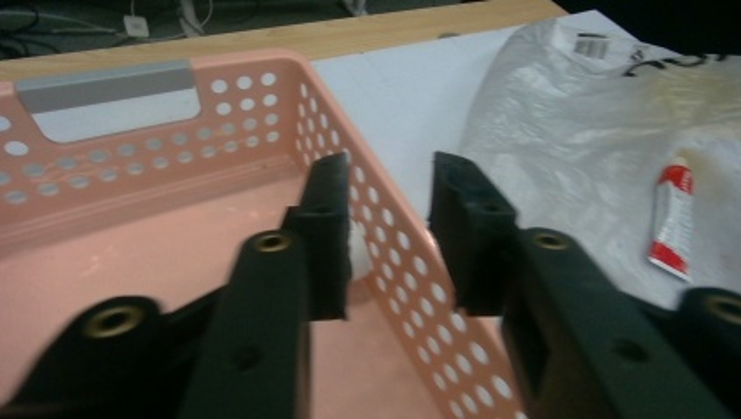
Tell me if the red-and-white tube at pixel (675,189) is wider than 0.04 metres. No.
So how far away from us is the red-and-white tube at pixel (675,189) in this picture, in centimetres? Approx. 32.6 centimetres.
